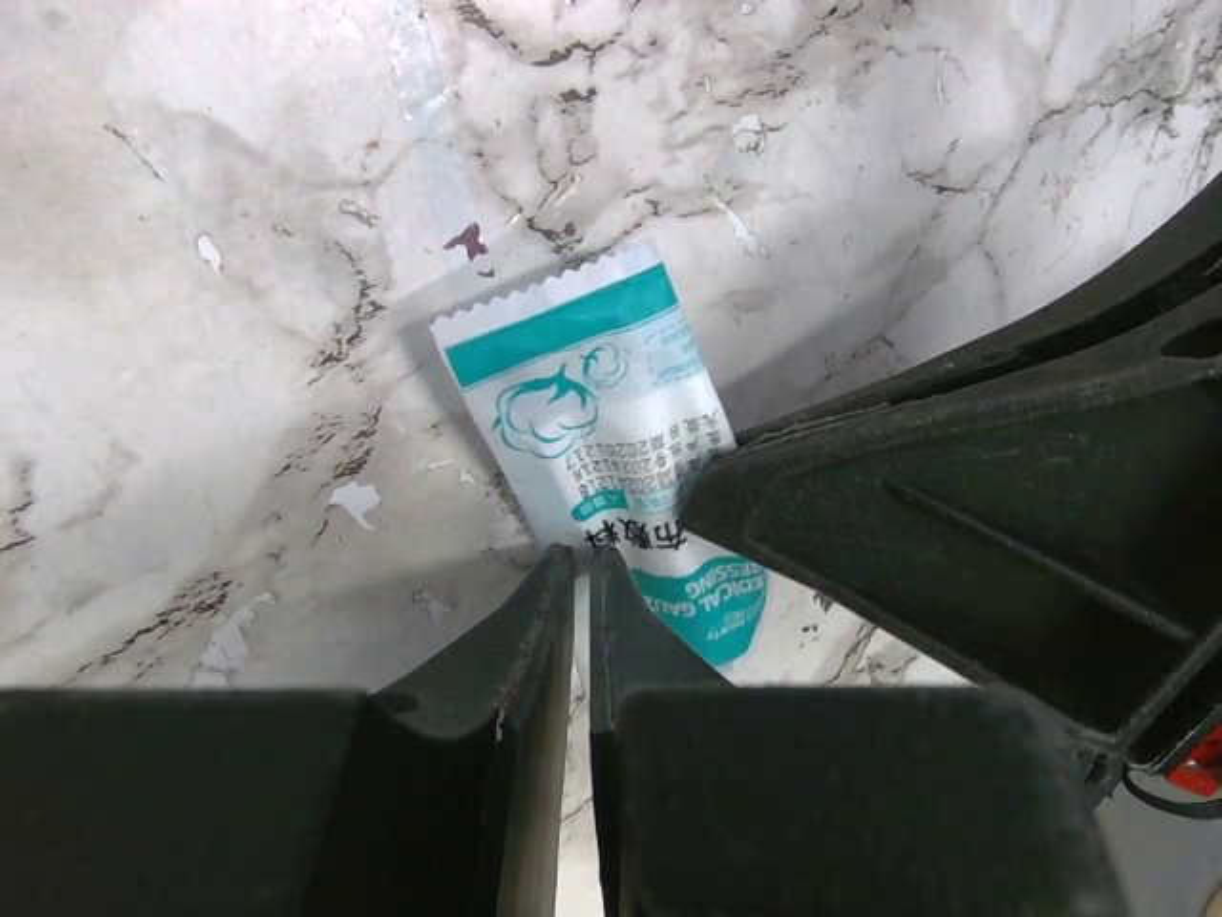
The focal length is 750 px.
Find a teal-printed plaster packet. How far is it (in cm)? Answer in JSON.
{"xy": [579, 371], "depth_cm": 13.0}
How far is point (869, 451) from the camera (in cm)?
12.3
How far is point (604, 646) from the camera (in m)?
0.094
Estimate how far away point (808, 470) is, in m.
0.128
